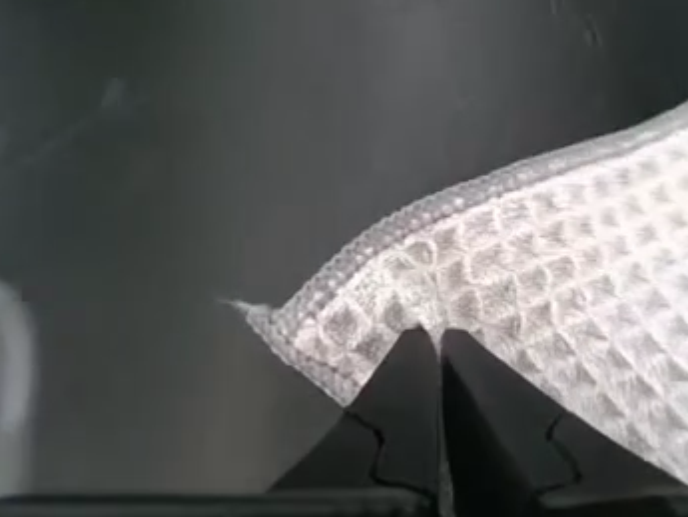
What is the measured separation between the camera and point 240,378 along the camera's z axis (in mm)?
176

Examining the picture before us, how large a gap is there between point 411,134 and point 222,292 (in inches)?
2.64

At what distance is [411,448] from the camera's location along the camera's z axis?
0.218 feet

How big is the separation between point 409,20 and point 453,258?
7.2cm

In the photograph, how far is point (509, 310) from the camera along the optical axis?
14.1 centimetres

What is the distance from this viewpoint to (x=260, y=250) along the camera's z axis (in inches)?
7.01

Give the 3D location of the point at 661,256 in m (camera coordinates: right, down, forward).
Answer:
(0.072, 0.000, 0.143)

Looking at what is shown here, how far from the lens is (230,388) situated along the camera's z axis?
17.6 cm

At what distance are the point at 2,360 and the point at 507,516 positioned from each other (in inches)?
6.61

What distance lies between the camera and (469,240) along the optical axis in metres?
0.146

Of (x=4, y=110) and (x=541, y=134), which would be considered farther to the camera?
(x=4, y=110)

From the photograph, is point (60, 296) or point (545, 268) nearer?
point (545, 268)

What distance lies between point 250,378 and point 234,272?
0.095ft

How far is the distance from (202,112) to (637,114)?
11.8cm

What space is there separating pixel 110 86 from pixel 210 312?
0.240ft

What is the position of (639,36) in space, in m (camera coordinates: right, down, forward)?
(0.077, -0.058, 0.163)

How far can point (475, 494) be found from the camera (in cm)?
7.8

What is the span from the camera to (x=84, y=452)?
18.3cm

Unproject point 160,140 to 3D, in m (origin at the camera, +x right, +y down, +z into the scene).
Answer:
(-0.052, -0.034, 0.187)

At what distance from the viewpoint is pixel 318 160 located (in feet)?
0.581

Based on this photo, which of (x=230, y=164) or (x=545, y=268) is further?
(x=230, y=164)
